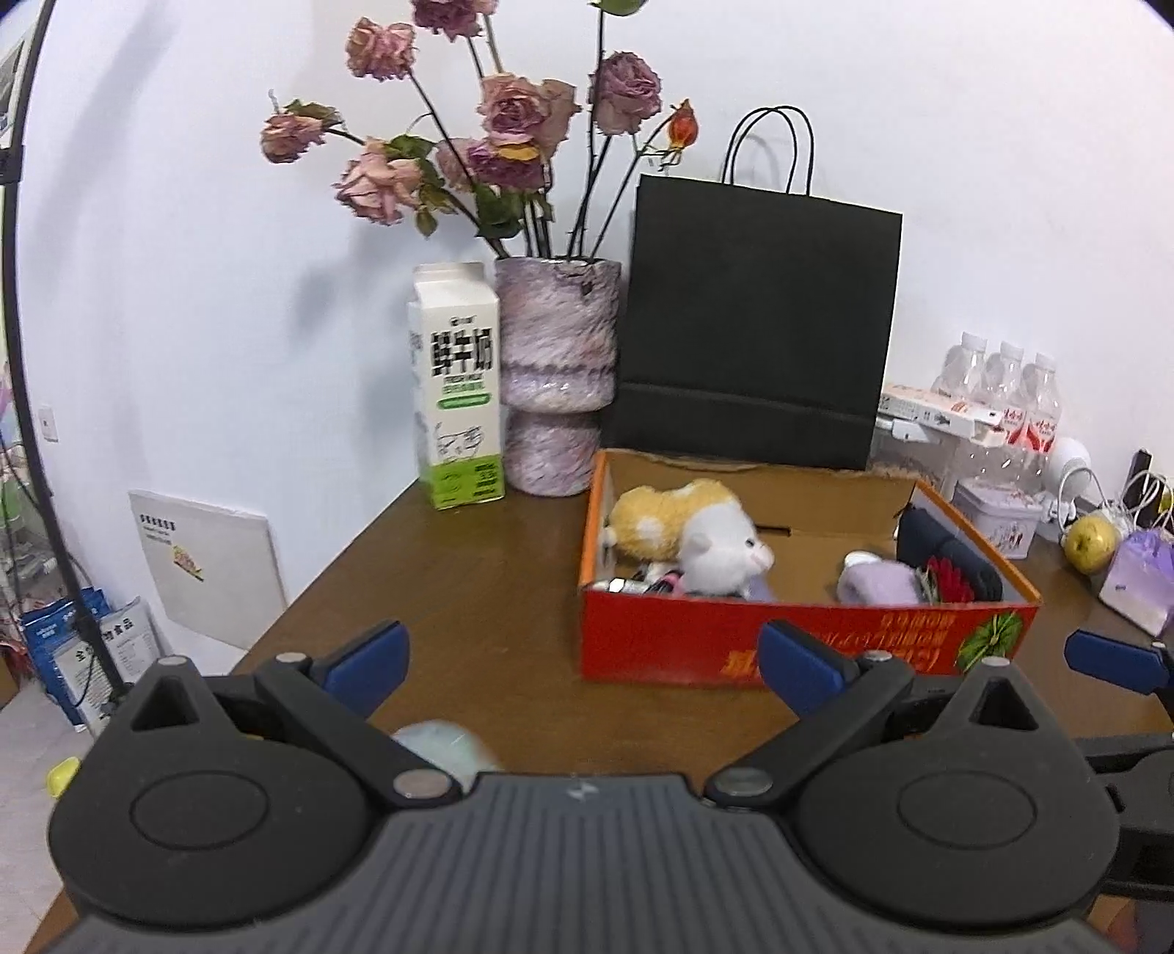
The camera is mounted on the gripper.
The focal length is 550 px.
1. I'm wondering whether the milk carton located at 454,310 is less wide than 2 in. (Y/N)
N.
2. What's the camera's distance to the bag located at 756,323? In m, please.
Estimated at 0.472 m.
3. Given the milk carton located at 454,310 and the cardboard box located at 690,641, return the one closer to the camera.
The cardboard box, by the look of it.
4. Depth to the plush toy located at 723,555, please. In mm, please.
The depth is 352 mm.
